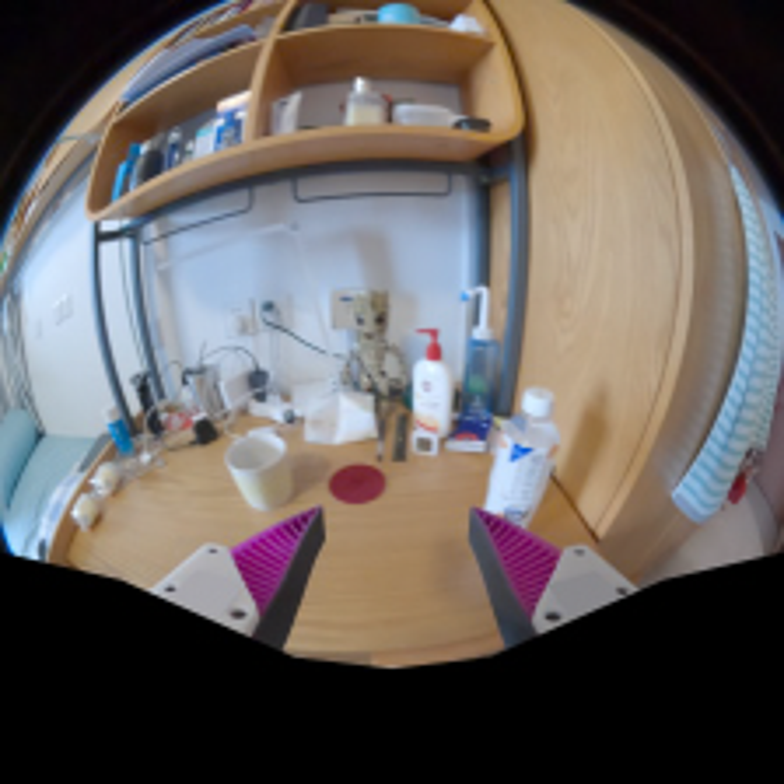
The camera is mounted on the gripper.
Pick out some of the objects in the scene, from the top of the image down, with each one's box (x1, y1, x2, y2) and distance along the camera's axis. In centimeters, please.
- small blue bottle: [462, 287, 500, 420]; 54.5 cm
- beige figurine: [343, 290, 406, 396]; 58.6 cm
- white lotion pump bottle: [413, 329, 455, 438]; 50.2 cm
- white power adapter: [217, 371, 252, 410]; 59.3 cm
- clear plastic bottle: [483, 388, 560, 528]; 26.0 cm
- white tissue pack: [304, 388, 378, 444]; 53.6 cm
- small white square device: [410, 427, 441, 455]; 50.7 cm
- white mug: [224, 434, 294, 511]; 41.9 cm
- red round coaster: [329, 466, 385, 504]; 44.5 cm

